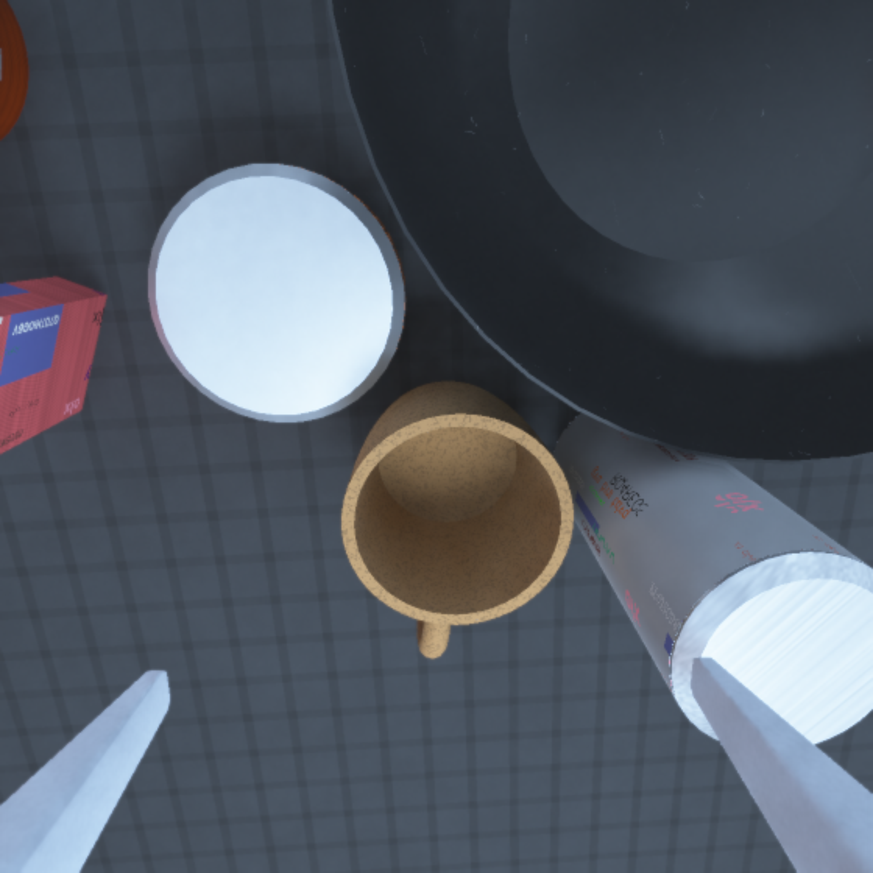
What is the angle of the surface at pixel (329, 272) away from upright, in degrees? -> 90 deg
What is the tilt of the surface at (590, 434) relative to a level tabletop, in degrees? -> 90 deg
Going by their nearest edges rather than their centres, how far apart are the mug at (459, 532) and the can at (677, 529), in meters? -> 0.007 meters
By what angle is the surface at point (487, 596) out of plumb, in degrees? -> 1 deg
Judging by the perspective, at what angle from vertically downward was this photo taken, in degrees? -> 18 deg
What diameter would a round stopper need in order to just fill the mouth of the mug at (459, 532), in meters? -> 0.066 meters
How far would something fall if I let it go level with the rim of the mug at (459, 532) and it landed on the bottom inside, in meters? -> 0.061 meters
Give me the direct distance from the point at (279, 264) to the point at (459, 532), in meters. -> 0.126 meters
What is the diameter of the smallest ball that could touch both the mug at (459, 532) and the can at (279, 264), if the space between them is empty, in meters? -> 0.011 meters
